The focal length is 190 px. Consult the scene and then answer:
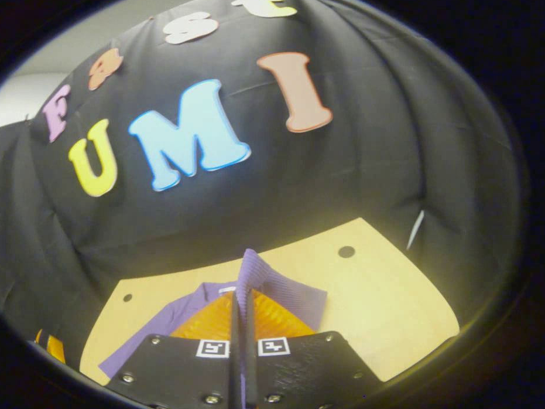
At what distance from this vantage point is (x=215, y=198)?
21.95 inches

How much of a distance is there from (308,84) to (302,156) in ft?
0.84

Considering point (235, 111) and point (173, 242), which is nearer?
point (235, 111)

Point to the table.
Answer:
(391, 307)

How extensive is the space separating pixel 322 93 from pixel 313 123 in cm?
12.2

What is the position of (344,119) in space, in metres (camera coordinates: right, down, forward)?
(0.239, -0.299, 0.511)

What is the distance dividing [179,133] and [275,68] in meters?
0.36

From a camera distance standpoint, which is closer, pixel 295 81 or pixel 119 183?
pixel 295 81

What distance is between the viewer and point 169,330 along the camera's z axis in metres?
0.33

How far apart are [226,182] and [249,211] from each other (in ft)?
0.42

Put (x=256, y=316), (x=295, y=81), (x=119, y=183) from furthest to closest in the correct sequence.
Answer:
(x=119, y=183), (x=295, y=81), (x=256, y=316)

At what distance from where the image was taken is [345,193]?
61.7cm

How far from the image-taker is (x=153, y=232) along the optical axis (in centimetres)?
57.7

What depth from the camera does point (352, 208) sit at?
0.65 m

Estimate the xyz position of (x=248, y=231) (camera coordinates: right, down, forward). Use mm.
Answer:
(-79, 103, 618)

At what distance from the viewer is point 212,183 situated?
536 mm

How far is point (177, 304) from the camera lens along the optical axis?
431 mm

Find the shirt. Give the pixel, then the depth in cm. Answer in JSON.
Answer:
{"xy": [176, 319], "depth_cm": 37.5}

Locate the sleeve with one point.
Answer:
(254,283)

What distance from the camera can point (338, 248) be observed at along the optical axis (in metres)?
0.55
